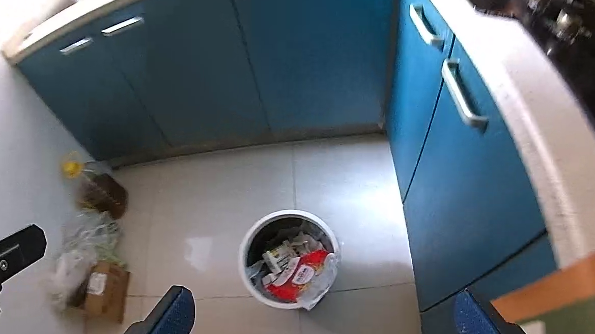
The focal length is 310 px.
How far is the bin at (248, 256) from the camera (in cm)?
74.4
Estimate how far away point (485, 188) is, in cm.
38.9
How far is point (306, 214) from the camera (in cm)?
77.1
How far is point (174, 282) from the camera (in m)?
0.92
